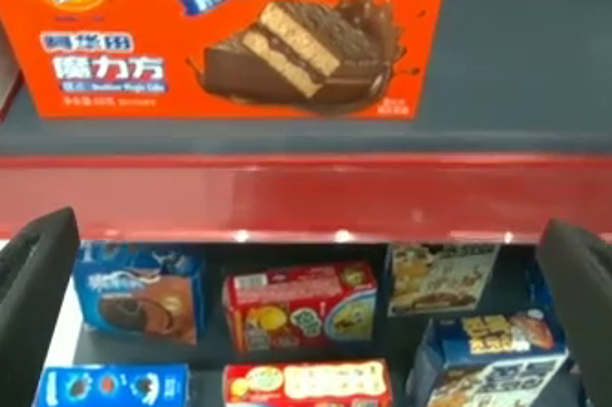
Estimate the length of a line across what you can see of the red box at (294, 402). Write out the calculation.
Actual span ≈ 15.7 cm
Opposite edges: (226, 405), (391, 398)
Apparent span = √((391 − 226)² + (405 − 398)²) = 165 px
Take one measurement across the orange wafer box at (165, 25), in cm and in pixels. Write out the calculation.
Actual span ≈ 18.8 cm
Opposite edges: (4, 25), (435, 25)
Apparent span = 435 − 4 = 431 px
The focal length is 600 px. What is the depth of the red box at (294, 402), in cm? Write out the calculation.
Distance from the camera = focal length × actual span / apparent span = 600 × 15.7 / 165 = 57.1 cm
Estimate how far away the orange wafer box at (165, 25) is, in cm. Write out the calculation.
Distance from the camera = focal length × actual span / apparent span = 600 × 18.8 / 431 = 26.2 cm
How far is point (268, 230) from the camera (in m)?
0.305
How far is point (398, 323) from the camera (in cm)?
69.6
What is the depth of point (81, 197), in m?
0.298
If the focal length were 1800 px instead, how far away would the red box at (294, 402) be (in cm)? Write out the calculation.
Distance from the camera = focal length × actual span / apparent span = 1800 × 15.7 / 165 = 171.3 cm
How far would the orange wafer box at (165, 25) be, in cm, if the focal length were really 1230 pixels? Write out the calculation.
Distance from the camera = focal length × actual span / apparent span = 1230 × 18.8 / 431 = 53.7 cm
